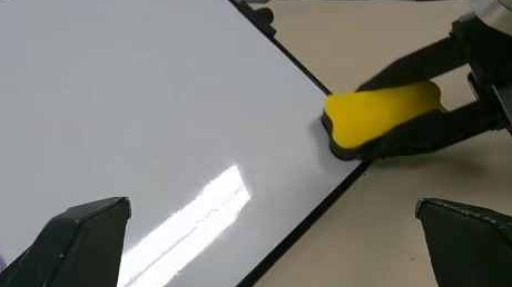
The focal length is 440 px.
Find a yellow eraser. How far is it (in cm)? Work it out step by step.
Position in the image: (362, 117)
Endpoints: (327, 126), (440, 98)
Size in pixels = √((440 - 327)² + (126 - 98)²) = 116 px
True size ≈ 6.7 cm
Distance from the camera = focal length · true size / size in pixels = 440 · 6.7 / 116 = 25.4 cm
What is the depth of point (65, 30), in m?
0.234
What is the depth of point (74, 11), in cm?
24.4
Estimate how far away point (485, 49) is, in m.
0.217
